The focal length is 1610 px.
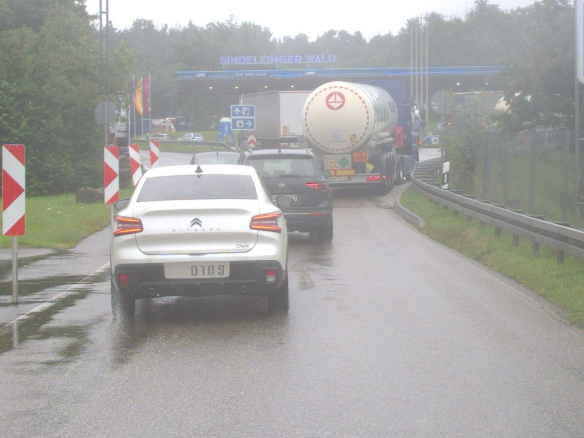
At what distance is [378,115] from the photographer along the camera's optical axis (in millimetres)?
45127

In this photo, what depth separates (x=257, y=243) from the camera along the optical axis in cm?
1500

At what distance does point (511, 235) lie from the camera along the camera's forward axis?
27.0m

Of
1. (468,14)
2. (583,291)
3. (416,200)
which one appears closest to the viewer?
(583,291)

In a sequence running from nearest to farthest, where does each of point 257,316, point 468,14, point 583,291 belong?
point 257,316 < point 583,291 < point 468,14

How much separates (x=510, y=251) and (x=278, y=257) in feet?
31.5

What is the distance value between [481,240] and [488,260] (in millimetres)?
3618

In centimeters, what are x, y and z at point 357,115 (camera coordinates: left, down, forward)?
(-185, -291, 4518)

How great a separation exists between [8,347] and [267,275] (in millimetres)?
3935

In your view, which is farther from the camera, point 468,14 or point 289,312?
point 468,14

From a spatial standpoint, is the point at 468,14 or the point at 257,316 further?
the point at 468,14

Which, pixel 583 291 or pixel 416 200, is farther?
pixel 416 200

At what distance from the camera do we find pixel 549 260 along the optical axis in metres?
21.9

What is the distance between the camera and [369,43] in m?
45.1

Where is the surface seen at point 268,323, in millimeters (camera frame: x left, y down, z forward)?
(224, 971, 15020)

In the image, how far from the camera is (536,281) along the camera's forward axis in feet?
65.3

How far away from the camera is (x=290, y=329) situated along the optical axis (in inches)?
588

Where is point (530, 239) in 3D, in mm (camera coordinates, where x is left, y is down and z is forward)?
(-3520, 307, 23696)

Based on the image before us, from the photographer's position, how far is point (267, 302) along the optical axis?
1506cm

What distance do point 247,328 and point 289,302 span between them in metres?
0.46

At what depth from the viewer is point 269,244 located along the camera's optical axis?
15070 millimetres

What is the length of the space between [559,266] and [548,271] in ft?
1.43

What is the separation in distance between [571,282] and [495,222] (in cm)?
1064
